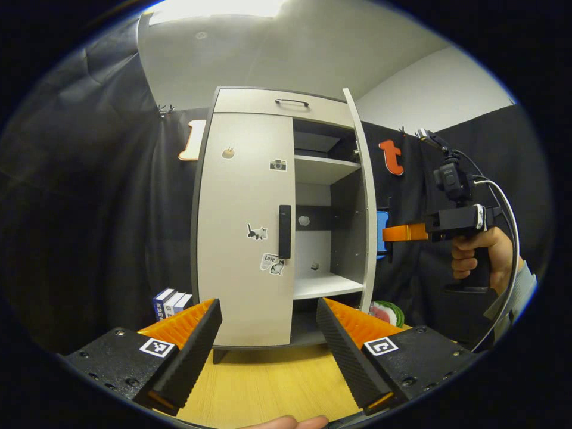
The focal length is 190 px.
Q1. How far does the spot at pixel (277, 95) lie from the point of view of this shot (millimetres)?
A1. Estimated at 536 mm.

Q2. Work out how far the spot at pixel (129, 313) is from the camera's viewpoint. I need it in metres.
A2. I'd say 0.487 m.

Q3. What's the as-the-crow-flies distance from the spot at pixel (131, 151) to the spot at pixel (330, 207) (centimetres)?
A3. That's roughly 93.2 cm.

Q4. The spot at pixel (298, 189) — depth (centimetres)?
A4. Around 79.5 cm.

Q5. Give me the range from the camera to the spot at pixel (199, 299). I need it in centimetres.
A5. Its depth is about 39.9 cm.

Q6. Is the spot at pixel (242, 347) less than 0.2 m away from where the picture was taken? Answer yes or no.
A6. no

